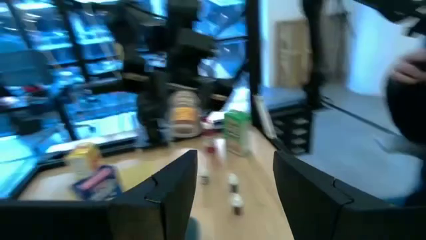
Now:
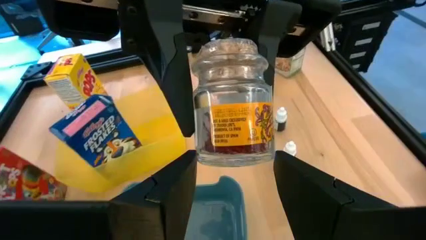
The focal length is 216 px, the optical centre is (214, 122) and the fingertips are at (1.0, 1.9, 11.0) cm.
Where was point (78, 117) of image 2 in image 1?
[93, 177]
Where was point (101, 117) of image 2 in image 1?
[108, 178]
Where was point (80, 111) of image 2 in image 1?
[93, 174]
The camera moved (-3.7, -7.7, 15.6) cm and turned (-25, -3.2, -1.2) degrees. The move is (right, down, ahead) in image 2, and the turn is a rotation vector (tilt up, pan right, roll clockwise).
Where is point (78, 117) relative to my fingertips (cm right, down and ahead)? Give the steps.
Match in image 1: (93, 177)
Lens distortion: small
Without the rotation = (93, 177) rotated by (25, 3.2, 1.2) degrees = (110, 79)
Disparity in y = 79 - 117 = -38 px
Pixels from centre = 79 - 122 = -43 px
Depth = (focal length · move down - pixels from centre · move ahead) / disparity = (216 · (-7.7) - (-43) · 15.6) / (-38) = (-1663.2 - (-670.8)) / (-38) = -992.4 / (-38) = 26.1 cm
Right of the camera ≈ -16.7 cm
Down from the camera ≈ -0.6 cm
Offset = (right, down, depth) - fingertips = (-16.7, -0.6, 26.1) - (1.0, 1.9, 11.0) = (-17.7, -2.5, 15.1) cm
Between the fingers? no
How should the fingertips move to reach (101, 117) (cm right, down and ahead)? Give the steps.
Match in image 1: (108, 178)
Lens distortion: small
Without the rotation = (108, 178) rotated by (25, 3.2, 1.2) degrees = (124, 80)
Disparity in y = 80 - 117 = -37 px
Pixels from centre = 80 - 122 = -42 px
Depth = (focal length · move down - pixels from centre · move ahead) / disparity = (216 · (-7.7) - (-42) · 15.6) / (-37) = (-1663.2 - (-655.2)) / (-37) = -1008 / (-37) = 27.2 cm
Right of the camera ≈ -14.4 cm
Down from the camera ≈ -0.6 cm
Offset = (right, down, depth) - fingertips = (-14.4, -0.6, 27.2) - (1.0, 1.9, 11.0) = (-15.4, -2.5, 16.2) cm
Between the fingers? no
